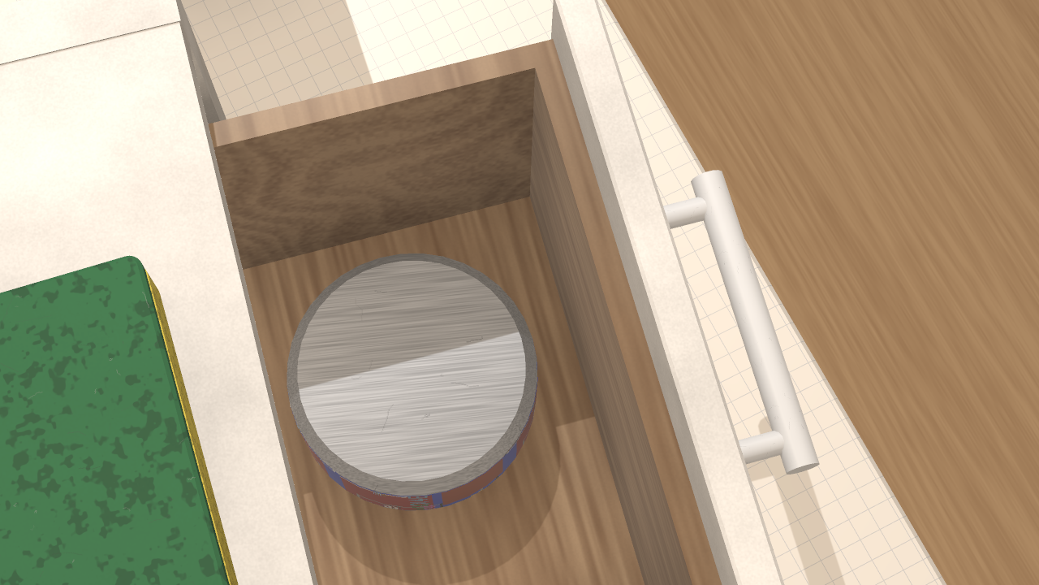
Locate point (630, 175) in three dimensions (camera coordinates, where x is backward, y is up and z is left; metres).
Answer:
(-0.490, 0.034, -0.032)

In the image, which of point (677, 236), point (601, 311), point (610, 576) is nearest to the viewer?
point (601, 311)

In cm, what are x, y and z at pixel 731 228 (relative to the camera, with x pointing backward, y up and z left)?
(-55.4, 2.1, -6.8)

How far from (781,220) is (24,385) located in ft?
3.92

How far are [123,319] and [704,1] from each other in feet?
4.14

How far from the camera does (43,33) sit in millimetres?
480

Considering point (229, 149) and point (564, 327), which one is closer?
point (229, 149)

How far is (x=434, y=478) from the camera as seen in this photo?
567 mm

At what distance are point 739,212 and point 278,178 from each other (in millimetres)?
1043

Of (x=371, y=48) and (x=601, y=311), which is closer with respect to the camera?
(x=601, y=311)

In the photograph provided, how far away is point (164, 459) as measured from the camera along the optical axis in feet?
1.37

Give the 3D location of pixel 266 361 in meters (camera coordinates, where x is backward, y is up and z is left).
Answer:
(-0.615, -0.025, 0.091)

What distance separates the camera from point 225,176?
21.37 inches

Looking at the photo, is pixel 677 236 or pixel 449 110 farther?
pixel 677 236

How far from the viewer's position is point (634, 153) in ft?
1.62

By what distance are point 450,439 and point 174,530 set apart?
170mm

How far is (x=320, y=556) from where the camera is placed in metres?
0.59

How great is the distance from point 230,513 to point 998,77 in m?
1.30

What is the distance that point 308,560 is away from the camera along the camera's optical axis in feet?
1.44

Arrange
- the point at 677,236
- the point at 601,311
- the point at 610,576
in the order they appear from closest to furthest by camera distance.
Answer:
the point at 601,311
the point at 610,576
the point at 677,236

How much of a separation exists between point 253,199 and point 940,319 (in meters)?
1.07

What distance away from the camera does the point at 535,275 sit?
62.5 cm

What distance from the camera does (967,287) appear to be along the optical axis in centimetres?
154.1
